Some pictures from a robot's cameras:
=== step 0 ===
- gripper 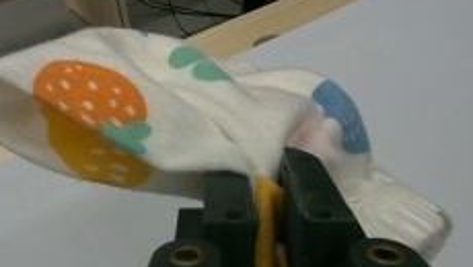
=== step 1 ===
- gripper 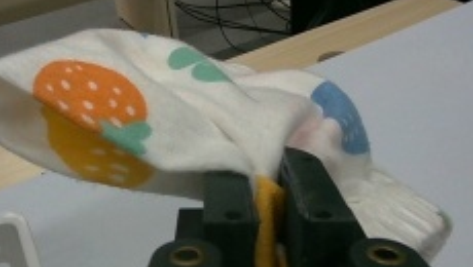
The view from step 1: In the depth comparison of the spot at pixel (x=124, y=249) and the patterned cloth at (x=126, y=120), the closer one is the patterned cloth at (x=126, y=120).
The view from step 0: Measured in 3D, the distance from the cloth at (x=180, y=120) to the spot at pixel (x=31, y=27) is 2289 millimeters.
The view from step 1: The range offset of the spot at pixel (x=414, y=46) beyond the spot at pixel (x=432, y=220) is 421 millimeters.
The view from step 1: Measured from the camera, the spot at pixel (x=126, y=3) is 2150 millimeters away.
